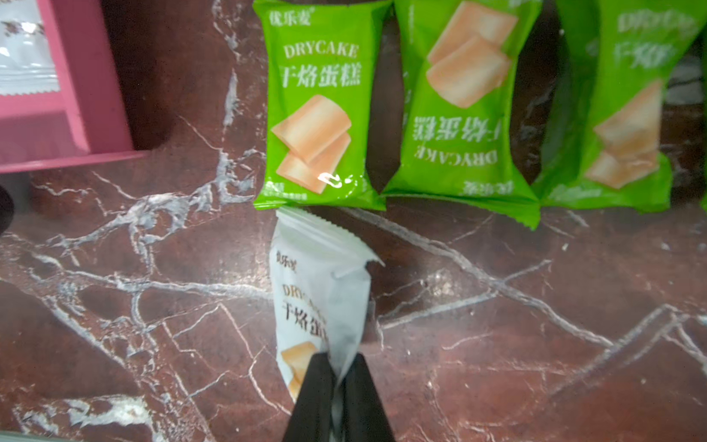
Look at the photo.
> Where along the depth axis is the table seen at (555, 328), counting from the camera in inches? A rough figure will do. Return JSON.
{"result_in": 5}
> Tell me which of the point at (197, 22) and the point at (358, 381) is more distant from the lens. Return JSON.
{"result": "point at (197, 22)"}
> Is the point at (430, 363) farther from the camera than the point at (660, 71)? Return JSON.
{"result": true}
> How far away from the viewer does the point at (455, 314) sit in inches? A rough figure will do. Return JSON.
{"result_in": 5}
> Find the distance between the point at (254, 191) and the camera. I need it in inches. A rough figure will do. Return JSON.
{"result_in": 5}
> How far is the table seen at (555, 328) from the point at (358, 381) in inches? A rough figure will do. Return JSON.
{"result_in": 4}
